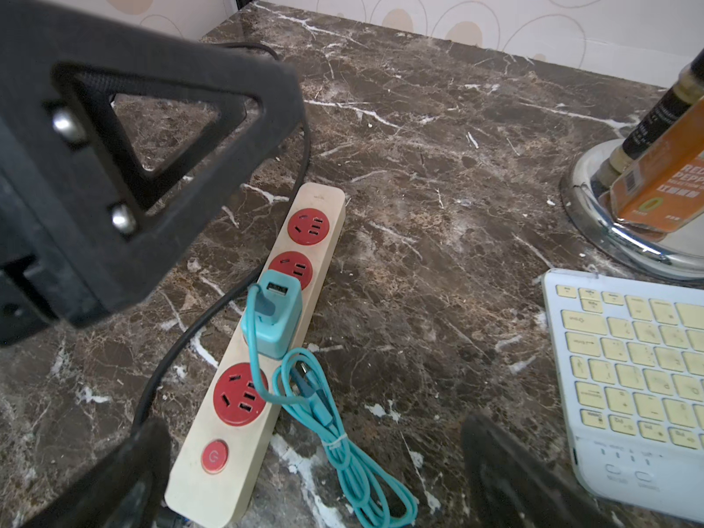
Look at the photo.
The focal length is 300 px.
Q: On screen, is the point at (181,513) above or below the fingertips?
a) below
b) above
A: a
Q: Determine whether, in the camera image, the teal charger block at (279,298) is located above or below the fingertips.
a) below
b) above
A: b
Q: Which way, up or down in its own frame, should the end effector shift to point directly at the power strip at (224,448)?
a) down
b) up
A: a
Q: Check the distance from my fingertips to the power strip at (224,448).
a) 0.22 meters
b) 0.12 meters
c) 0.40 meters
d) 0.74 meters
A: b
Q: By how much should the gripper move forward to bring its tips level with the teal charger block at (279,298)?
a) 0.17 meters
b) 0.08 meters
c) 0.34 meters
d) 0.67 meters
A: b
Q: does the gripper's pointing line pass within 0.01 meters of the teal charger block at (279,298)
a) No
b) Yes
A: a
